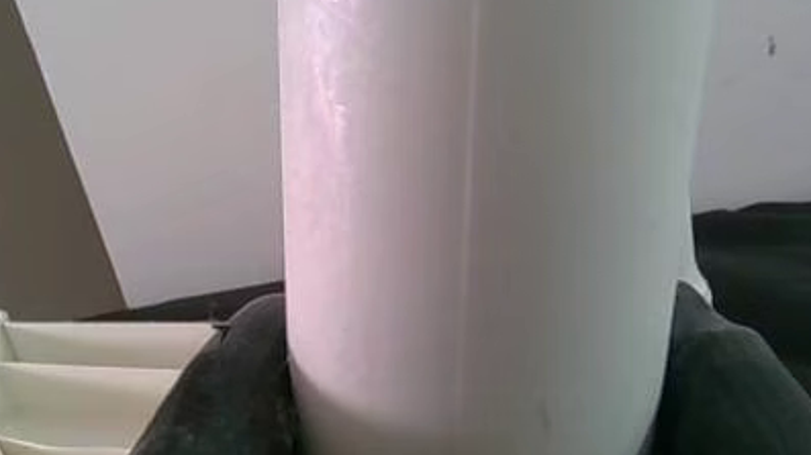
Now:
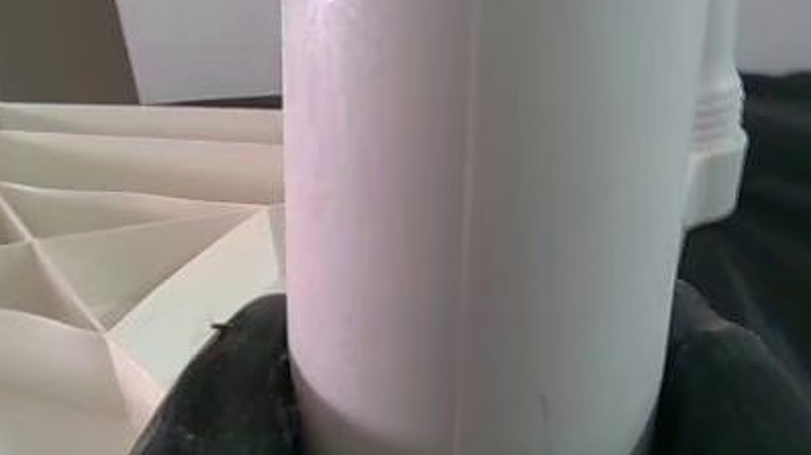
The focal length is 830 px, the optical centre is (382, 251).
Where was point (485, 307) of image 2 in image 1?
moved
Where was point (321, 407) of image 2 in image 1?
on the gripper
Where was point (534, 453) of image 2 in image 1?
moved
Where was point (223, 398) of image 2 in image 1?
on the gripper
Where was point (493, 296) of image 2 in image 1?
moved
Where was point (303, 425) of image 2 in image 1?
on the gripper
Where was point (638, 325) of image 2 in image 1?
on the gripper
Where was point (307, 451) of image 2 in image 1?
on the gripper
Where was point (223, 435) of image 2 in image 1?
on the gripper
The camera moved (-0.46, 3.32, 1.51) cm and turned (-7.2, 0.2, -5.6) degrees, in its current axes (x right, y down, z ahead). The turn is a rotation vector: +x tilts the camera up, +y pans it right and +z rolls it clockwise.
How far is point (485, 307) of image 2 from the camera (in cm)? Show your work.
In image 1: it moved, so can't triangulate
Depth by eye: about 6.2 cm
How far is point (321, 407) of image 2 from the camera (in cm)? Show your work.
In image 1: it moves with the camera, so can't triangulate
Depth by eye: about 7.0 cm
